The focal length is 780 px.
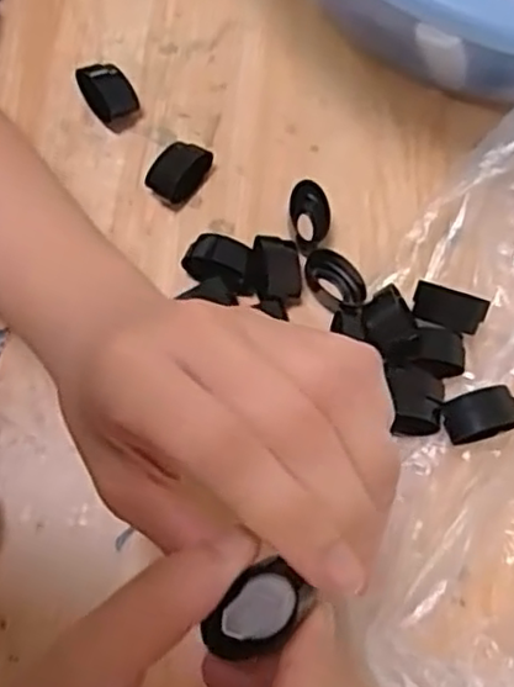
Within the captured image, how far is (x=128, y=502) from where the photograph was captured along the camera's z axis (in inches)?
9.20

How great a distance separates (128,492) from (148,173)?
0.697 ft

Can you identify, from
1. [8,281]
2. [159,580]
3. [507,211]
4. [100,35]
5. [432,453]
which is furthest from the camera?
[100,35]

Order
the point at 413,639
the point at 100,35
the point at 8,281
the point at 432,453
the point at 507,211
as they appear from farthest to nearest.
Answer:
the point at 100,35, the point at 507,211, the point at 432,453, the point at 413,639, the point at 8,281

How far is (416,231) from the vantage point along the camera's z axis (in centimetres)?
37.8

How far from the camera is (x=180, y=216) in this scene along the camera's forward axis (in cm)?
39.7

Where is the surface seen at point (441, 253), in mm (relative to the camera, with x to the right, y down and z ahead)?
(89, -43, 377)

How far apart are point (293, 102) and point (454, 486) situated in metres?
0.219

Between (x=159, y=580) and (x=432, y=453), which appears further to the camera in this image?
(x=432, y=453)

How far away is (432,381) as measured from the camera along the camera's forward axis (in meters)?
0.354

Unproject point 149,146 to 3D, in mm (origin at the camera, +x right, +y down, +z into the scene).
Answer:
(-55, -102, 405)

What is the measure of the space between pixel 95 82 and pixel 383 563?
0.270 metres

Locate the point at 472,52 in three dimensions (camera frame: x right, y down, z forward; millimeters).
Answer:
(101, -136, 367)

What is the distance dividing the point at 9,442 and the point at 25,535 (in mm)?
42

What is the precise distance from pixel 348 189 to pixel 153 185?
0.327ft

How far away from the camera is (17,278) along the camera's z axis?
11.04 inches

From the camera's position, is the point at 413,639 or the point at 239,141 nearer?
the point at 413,639

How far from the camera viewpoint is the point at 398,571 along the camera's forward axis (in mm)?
329

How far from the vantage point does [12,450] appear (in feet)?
1.126

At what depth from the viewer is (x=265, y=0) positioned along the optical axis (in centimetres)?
44.8

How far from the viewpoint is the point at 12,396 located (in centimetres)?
35.2

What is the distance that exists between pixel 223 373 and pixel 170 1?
0.312 m

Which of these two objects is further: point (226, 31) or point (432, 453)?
point (226, 31)
